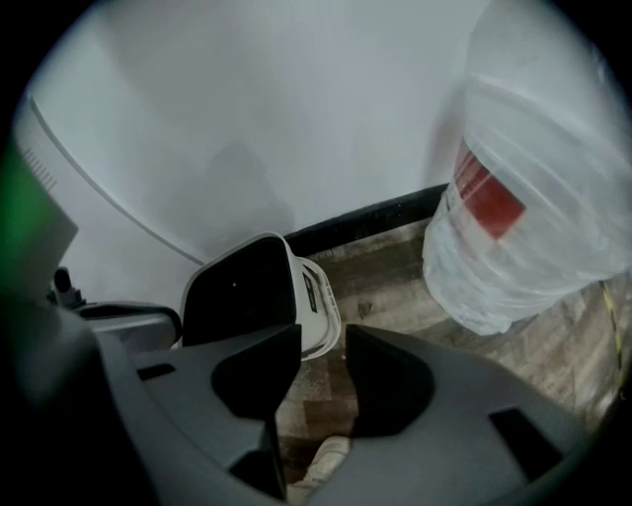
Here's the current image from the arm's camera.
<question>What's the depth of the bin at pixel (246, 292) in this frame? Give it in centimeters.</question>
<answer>Maybe 29.2 centimeters.</answer>
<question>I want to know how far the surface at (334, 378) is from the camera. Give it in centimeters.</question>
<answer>The camera is 26.1 centimeters from the surface at (334, 378).</answer>
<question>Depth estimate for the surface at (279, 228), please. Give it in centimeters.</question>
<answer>33.1 centimeters from the camera.</answer>
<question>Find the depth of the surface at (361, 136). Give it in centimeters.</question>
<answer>The camera is 18.7 centimeters from the surface at (361, 136).</answer>
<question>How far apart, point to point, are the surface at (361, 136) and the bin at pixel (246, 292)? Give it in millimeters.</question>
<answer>Close to 354 millimeters.</answer>
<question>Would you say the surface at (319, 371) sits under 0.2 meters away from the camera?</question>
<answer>nope</answer>
